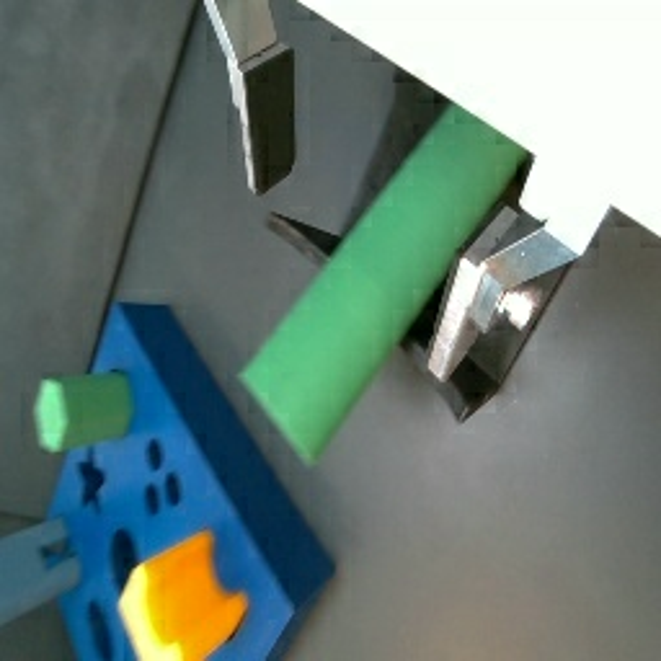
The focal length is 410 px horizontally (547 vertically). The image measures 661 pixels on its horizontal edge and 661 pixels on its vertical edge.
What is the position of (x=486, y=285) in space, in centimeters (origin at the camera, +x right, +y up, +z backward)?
(4.3, 0.9, -10.6)

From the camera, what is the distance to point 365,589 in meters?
0.26

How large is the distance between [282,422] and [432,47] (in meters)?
0.11

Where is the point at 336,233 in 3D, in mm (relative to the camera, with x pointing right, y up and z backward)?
(9, 50, -272)

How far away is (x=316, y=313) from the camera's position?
0.16m

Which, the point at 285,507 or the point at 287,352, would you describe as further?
the point at 285,507

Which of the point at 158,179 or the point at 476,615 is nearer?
the point at 476,615

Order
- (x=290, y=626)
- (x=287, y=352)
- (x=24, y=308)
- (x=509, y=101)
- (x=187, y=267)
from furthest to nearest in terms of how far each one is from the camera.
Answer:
(x=24, y=308)
(x=187, y=267)
(x=290, y=626)
(x=287, y=352)
(x=509, y=101)

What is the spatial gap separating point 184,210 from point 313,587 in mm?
254

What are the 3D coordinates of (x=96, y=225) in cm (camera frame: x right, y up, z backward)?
(-21.6, 7.7, -38.4)

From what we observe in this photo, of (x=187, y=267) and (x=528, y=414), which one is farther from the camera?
(x=187, y=267)

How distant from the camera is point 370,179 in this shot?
0.25 m

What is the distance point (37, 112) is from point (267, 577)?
0.34m

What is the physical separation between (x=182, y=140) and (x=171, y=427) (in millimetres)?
191

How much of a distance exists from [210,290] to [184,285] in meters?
0.03

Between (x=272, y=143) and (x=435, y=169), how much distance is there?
0.08m

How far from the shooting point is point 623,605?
0.621ft

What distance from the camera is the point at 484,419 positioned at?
0.22 m

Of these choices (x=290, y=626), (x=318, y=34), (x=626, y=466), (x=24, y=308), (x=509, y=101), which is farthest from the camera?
(x=24, y=308)

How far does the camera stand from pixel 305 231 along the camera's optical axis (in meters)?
0.22

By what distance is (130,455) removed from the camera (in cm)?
31.7

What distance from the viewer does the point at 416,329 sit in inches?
7.70

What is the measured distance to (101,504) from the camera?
340 millimetres
